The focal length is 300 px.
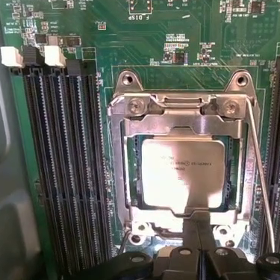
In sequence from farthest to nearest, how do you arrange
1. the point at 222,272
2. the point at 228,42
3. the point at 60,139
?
the point at 60,139 → the point at 228,42 → the point at 222,272

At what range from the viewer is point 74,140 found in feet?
0.53

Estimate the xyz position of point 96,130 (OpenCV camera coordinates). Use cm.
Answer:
(-2.2, -0.5, 15.6)

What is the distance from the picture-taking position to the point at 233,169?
5.82 inches

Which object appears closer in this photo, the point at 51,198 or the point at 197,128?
the point at 197,128

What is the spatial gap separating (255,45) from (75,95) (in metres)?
0.09

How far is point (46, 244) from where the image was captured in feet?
0.63

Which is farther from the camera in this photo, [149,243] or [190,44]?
[149,243]

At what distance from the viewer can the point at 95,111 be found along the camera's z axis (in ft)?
0.50

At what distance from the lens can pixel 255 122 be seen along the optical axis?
0.14 meters

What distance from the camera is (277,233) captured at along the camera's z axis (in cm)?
15.5

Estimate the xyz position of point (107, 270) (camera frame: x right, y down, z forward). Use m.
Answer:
(-0.010, 0.043, 0.096)

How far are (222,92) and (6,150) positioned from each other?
116 mm

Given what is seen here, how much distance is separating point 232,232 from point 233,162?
43 millimetres

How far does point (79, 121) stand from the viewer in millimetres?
157

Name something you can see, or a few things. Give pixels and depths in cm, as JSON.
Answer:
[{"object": "cpu", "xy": [181, 175], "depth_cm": 15.0}, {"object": "cover", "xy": [179, 121], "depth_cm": 14.3}]

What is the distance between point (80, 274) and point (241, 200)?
0.314 feet

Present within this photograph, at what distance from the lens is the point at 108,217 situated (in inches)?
6.95
